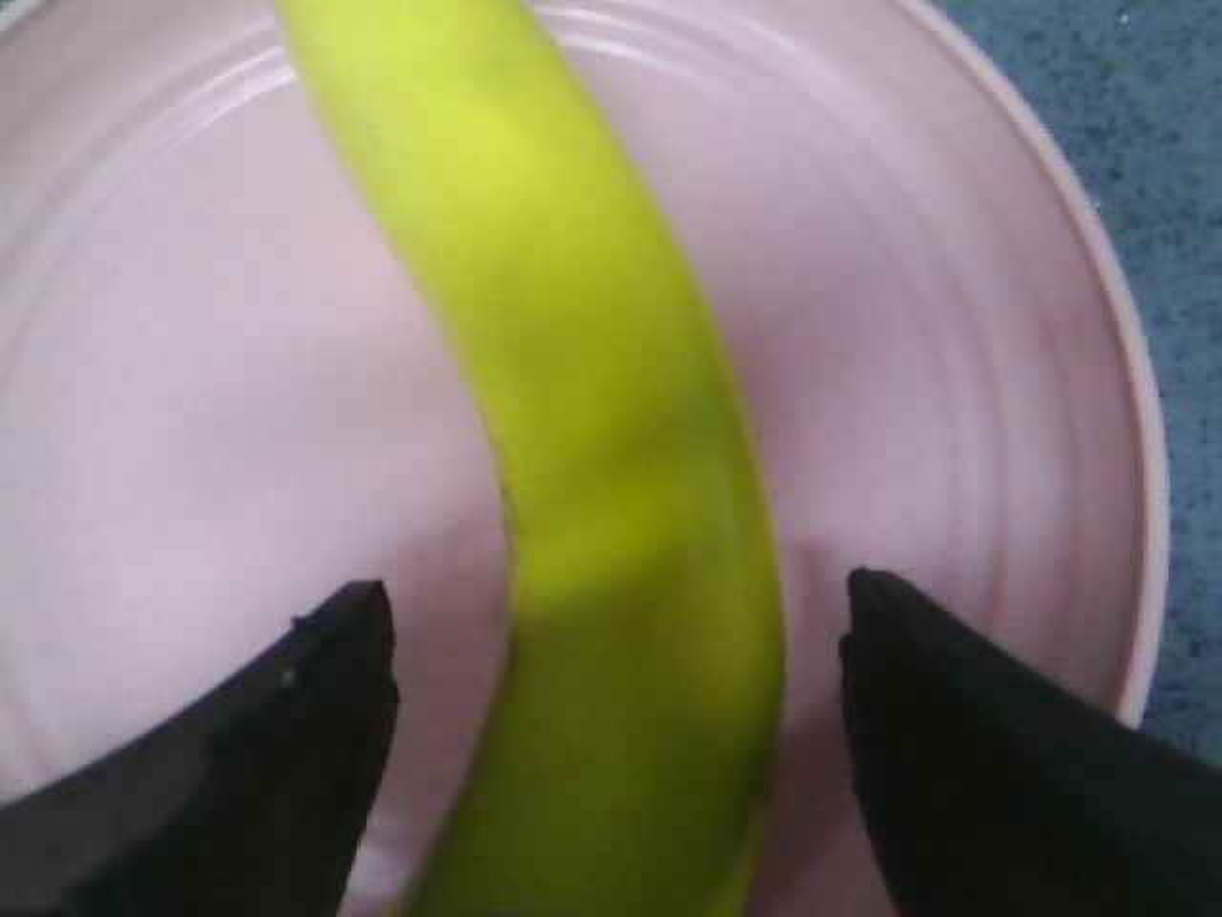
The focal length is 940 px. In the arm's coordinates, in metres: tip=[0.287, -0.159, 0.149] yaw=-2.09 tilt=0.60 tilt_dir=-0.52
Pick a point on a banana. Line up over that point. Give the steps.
Banana: at (592, 476)
Where the gripper would land: (604, 683)
Error right in the image ~ -0.003 m
Error up in the image ~ 0.029 m
Image right, in the arm's axes = (cos(yaw), sin(yaw)) = (cos(-2.09), sin(-2.09)) = (-0.496, -0.868)
Image up, in the arm's axes = (-sin(yaw), cos(yaw)) = (0.868, -0.496)
Move = error right * image right + error up * image up = -0.003 * (-0.496, -0.868) + 0.029 * (0.868, -0.496) = (0.027, -0.012) m
New position = tip + move = (0.287, -0.159) + (0.027, -0.012) = (0.314, -0.171) m
Length of the move = sqrt(0.027**2 + (-0.012)**2) = 0.030 m
Lined up before moving (within 0.02 m)? 0.030 >= 0.02, so no
